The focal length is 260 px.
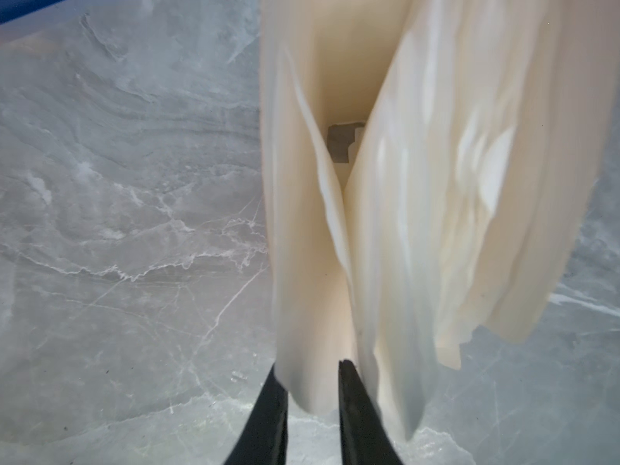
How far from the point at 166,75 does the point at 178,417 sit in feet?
0.669

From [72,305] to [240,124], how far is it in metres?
0.152

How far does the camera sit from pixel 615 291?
5.96 inches

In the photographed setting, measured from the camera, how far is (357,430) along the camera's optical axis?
0.065m

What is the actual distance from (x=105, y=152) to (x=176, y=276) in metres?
0.090

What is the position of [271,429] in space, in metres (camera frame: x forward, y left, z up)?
(0.065, 0.009, -0.045)

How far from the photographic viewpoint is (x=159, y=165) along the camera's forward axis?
0.171m

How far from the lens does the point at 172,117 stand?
17.2cm

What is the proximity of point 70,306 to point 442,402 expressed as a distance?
0.237m

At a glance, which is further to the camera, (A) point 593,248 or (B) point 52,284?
(B) point 52,284

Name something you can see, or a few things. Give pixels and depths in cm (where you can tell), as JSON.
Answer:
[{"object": "pack", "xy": [457, 202]}, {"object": "table", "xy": [95, 241], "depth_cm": 17.2}]

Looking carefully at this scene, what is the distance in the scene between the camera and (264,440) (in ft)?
0.205

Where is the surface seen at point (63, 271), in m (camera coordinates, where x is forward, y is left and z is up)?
(0.173, 0.157, -0.023)

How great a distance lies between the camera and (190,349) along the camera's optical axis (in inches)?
6.53

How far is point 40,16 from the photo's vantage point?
0.605 ft

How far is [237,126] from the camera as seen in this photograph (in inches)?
6.65
